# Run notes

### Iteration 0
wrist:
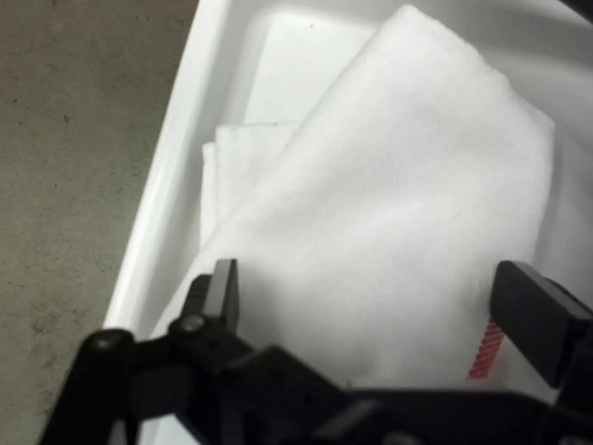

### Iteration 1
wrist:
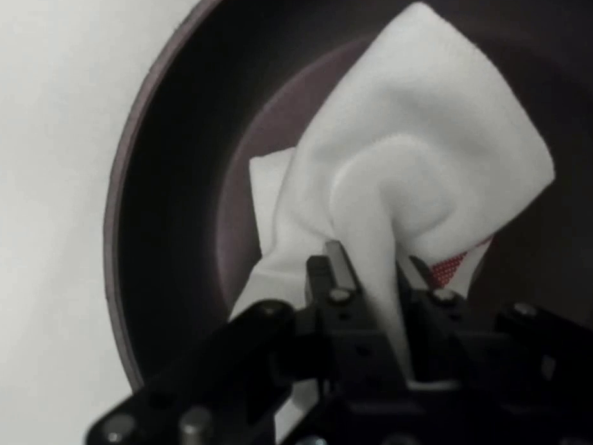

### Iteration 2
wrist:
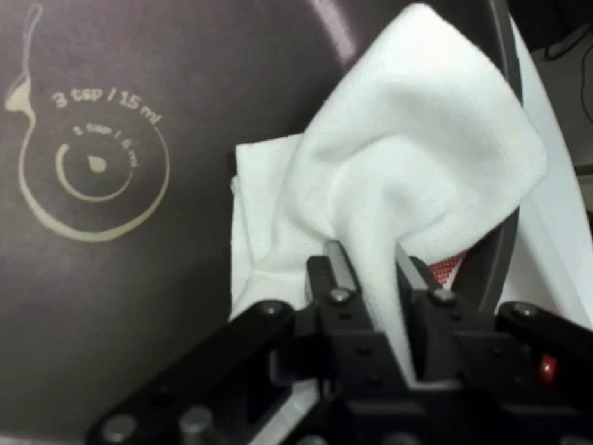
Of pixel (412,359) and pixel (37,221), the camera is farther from pixel (37,221).
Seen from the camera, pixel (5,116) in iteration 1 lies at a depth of 255 millimetres.
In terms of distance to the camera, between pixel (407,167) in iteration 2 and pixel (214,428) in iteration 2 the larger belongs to pixel (407,167) in iteration 2.
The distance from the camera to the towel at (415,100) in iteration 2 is 158 millimetres.
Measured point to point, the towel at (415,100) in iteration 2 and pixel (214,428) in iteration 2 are 120 millimetres apart.
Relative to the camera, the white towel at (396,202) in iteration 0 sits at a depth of 163 millimetres.
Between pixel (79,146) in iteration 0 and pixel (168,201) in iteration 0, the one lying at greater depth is pixel (79,146) in iteration 0.
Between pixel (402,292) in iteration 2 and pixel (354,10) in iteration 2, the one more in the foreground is pixel (402,292) in iteration 2.
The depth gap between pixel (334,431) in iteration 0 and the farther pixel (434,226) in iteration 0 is 86 millimetres.
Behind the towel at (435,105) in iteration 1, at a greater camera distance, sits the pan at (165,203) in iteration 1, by 70 millimetres.
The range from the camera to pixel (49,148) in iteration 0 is 994 millimetres.
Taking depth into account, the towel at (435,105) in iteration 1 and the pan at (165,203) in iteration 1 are 135 millimetres apart.
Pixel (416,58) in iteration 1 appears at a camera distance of 158 millimetres.
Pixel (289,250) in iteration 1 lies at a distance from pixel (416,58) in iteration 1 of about 80 millimetres.
